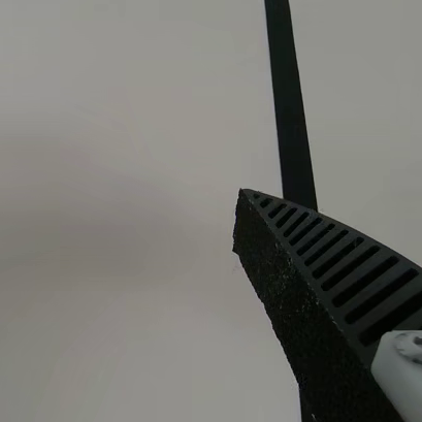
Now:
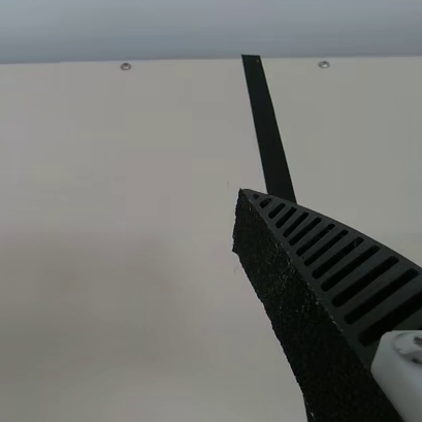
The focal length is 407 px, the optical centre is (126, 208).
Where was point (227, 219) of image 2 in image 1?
[231, 163]
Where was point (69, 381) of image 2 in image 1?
[55, 338]
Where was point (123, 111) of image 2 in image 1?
[119, 25]
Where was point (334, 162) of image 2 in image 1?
[355, 100]
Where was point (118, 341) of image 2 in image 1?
[107, 297]
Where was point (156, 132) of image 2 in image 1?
[156, 53]
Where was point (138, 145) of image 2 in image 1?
[135, 69]
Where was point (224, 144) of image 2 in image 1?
[233, 72]
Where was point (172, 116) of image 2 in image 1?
[176, 33]
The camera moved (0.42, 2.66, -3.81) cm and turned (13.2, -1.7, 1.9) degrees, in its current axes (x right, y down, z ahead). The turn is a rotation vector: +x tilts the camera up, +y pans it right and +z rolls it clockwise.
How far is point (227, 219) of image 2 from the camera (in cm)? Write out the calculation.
Match in image 1: (231, 163)
Lens distortion: small
Without the rotation = (231, 163) rotated by (-13.2, 1.7, -1.9) degrees = (244, 253)
Disparity in y = 253 - 219 = 34 px
Pixels from centre = 253 - 208 = 45 px
Depth = (focal length · move down - pixels from centre · move ahead) / disparity = (407 · 2.66 - 45 · (-3.81)) / 34 = (1082.62 - (-171.45)) / 34 = 1254.07 / 34 = 36.9 cm
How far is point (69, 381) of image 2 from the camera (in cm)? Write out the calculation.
Match in image 1: (55, 338)
Lens distortion: small
Without the rotation = (55, 338) rotated by (-13.2, 1.7, -1.9) degrees = (67, 453)
Disparity in y = 453 - 381 = 72 px
Pixels from centre = 453 - 208 = 245 px
Depth = (focal length · move down - pixels from centre · move ahead) / disparity = (407 · 2.66 - 245 · (-3.81)) / 72 = (1082.62 - (-933.45)) / 72 = 2016.07 / 72 = 28.0 cm
